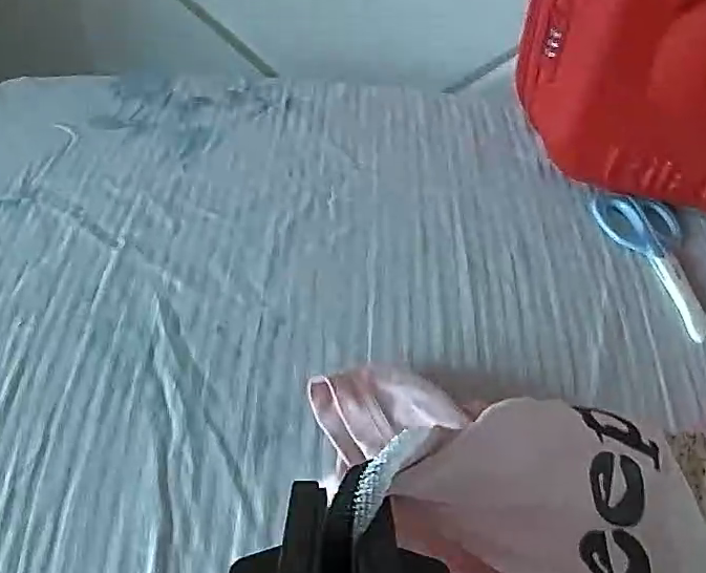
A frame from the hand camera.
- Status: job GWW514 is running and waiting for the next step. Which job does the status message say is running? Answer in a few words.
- Job GWW514
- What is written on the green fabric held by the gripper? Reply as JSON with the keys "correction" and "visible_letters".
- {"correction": "The fabric held by the gripper is pink, not green.", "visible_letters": "eep"}
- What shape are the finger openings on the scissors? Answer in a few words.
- Rounded loops
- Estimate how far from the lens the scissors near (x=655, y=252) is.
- 15.2 inches
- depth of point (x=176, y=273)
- 13.5 inches
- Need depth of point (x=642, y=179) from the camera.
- 15.6 inches
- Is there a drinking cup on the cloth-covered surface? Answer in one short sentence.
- No, there is no drinking cup in view.
